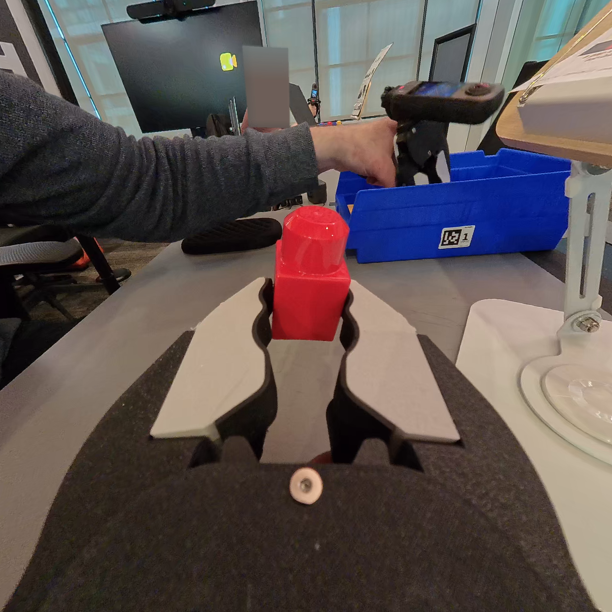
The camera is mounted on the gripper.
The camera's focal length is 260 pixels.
**Checking: how far is point column 375, row 28 from my camera right now in metres?**
3.676

**Checking: how far is point column 341, row 86 from my camera right now in metres?**
4.078

**Checking: how far is point column 31, row 77 from my camera right now in metres?**
0.506

**Checking: how far is point column 160, row 290 from my camera right now in metres?**
0.373

**Checking: how far is point column 142, row 124 from my camera right now in metres?**
3.254

